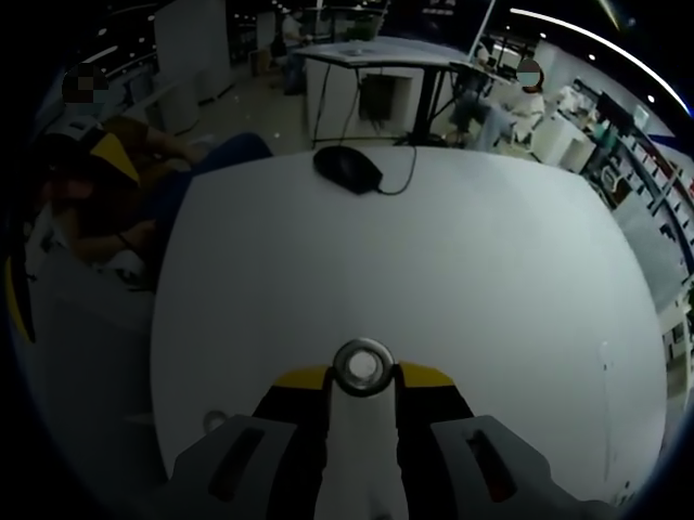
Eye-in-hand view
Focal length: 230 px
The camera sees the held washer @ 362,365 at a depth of 12.5 cm.
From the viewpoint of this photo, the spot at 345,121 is 165.0 cm away.
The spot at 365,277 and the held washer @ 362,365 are 11.6 cm apart.
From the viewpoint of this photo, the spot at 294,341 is 19.3 cm away.
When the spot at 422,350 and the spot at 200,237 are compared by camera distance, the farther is the spot at 200,237.
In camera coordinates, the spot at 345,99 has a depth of 147.1 cm.
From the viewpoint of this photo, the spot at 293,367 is 18.0 cm away.
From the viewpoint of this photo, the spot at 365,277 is 23.1 cm away.
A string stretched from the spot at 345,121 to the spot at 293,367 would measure 194.5 cm.
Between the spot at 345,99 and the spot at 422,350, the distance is 188.4 cm.
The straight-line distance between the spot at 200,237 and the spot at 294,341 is 18.9 cm.
